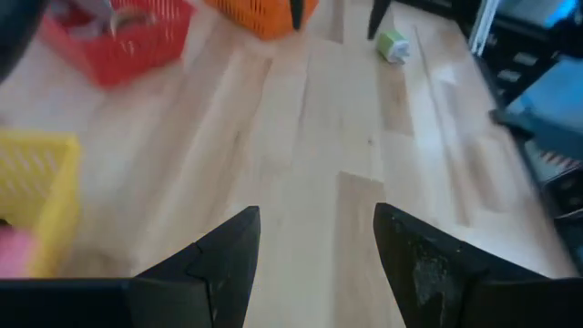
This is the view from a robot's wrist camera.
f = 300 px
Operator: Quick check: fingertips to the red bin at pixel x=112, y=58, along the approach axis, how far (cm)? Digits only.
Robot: 16.3
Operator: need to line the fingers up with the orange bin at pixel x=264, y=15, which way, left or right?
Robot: left
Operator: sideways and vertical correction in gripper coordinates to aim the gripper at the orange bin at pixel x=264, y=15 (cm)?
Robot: left 4.5; up 10.5
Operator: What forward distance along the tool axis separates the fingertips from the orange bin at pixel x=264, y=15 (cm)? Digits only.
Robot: 28.5
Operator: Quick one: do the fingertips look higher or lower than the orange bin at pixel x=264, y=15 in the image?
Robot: Lower
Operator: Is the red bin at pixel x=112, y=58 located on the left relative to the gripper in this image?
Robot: Yes
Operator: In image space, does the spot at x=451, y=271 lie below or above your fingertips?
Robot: Below
